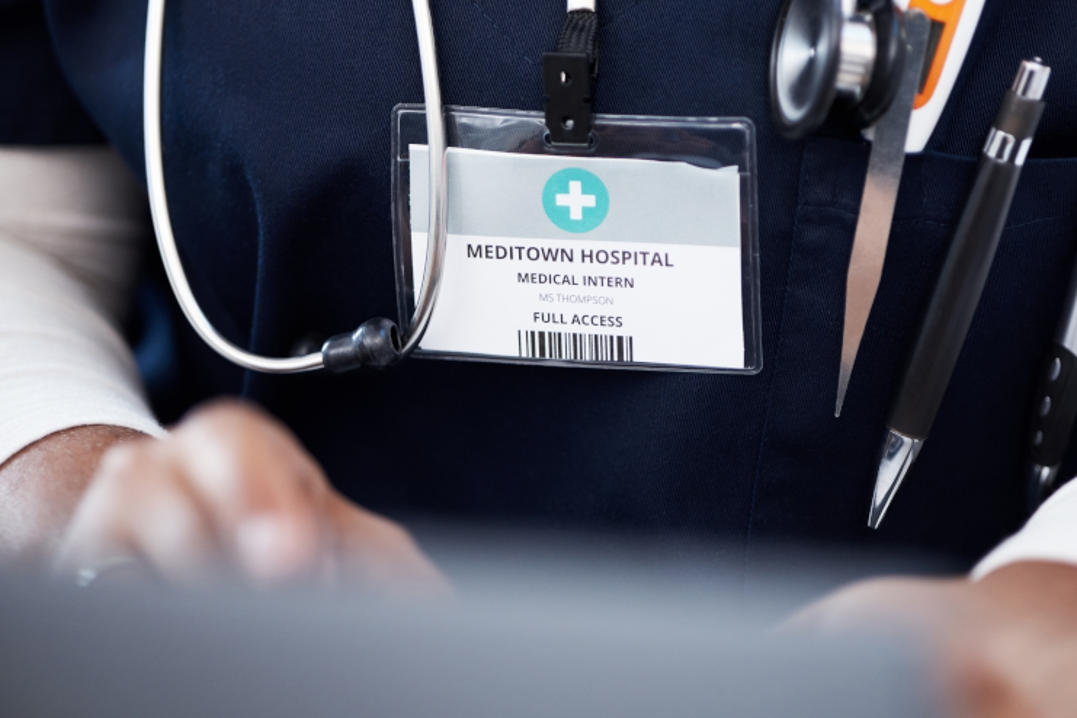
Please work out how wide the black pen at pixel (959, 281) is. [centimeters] Maybe 1.3 centimeters.
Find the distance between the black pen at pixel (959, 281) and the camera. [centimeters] The depth is 36.7 centimeters.
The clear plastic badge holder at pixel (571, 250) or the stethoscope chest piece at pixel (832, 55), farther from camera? The clear plastic badge holder is farther.
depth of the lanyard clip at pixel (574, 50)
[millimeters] That's 364 millimeters.
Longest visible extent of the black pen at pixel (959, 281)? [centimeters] My estimate is 13.9 centimeters.
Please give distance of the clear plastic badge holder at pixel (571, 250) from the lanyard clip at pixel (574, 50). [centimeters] 5.9 centimeters or so.
